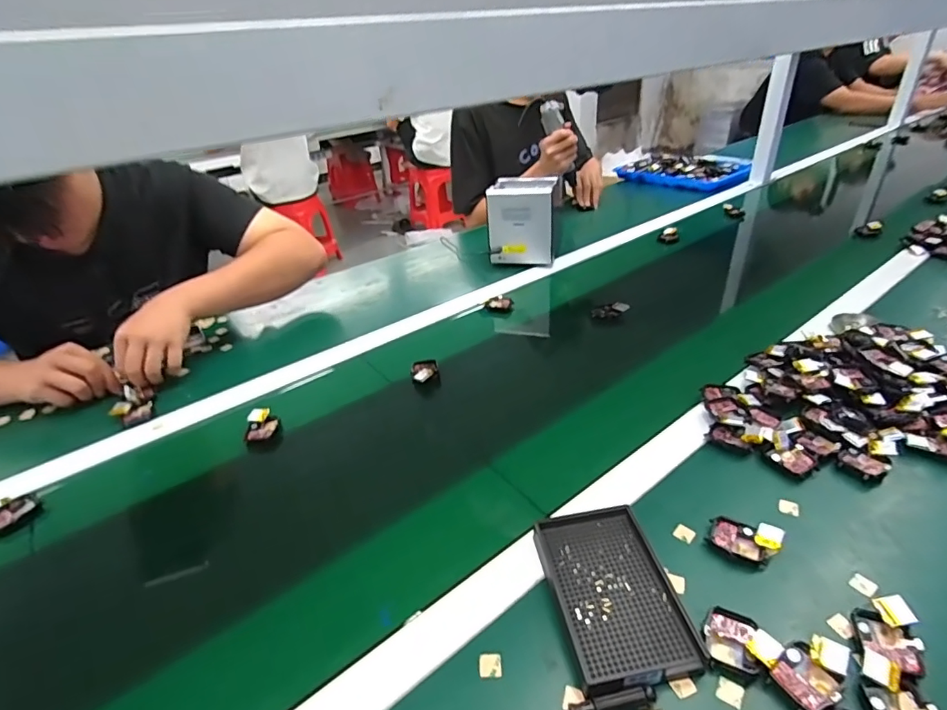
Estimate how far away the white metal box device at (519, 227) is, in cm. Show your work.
Opposite edges: (523, 177), (523, 265)
Real size ≈ 17.6 cm
Size in the image = 265 - 177 = 88 px
Focal length ≈ 500 px
Distance from the camera = focal length × real size / size in the image = 500 × 17.6 / 88 = 100.0 cm
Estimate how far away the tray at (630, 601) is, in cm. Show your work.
Opposite edges: (593, 510), (655, 686)
Real size ≈ 15.0 cm
Size in the image = √((655 - 593)² + (686 - 510)²) = 187 px
Distance from the camera = focal length × real size / size in the image = 500 × 15.0 / 187 = 40.1 cm
